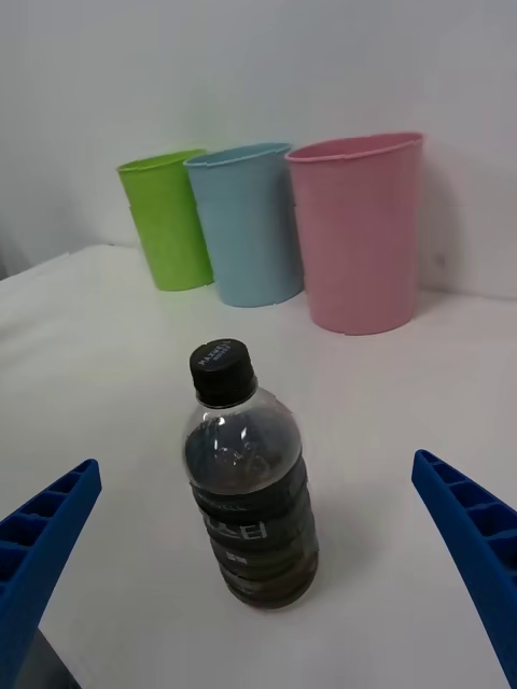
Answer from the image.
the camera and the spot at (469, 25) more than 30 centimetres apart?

yes

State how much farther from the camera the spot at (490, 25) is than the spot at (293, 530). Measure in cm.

20.4 centimetres.

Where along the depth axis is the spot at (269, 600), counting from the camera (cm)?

The camera is 26.6 centimetres from the spot at (269, 600).

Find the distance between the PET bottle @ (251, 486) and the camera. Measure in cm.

Roughly 21.5 centimetres from the viewpoint.

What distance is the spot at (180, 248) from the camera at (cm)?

Looks like 74.9 centimetres.

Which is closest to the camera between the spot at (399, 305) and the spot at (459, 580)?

Should be the spot at (459, 580).

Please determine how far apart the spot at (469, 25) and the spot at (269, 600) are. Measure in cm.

About 59.2 centimetres.

